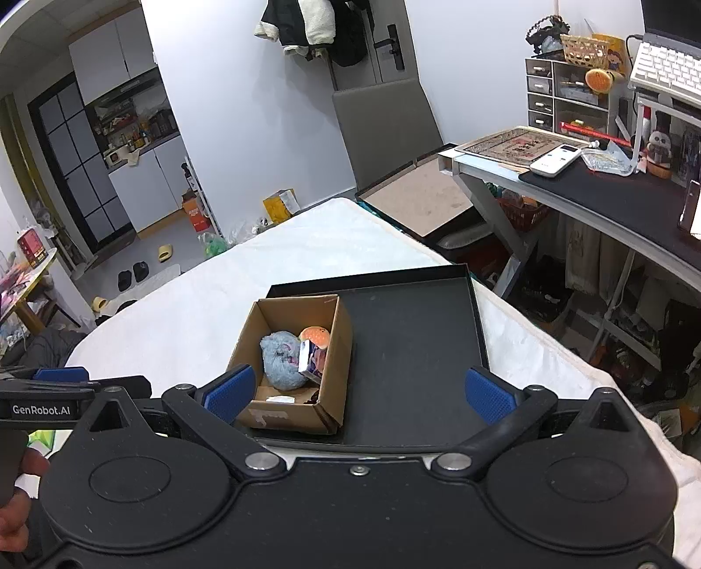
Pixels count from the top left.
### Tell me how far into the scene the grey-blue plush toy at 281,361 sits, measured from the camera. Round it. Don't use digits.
forty-six centimetres

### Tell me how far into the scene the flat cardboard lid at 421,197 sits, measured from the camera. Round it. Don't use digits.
eighty-seven centimetres

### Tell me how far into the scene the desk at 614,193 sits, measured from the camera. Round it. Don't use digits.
thirty-four centimetres

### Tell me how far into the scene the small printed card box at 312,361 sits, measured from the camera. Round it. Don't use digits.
forty-four centimetres

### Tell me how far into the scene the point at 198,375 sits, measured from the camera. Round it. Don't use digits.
fifty-six centimetres

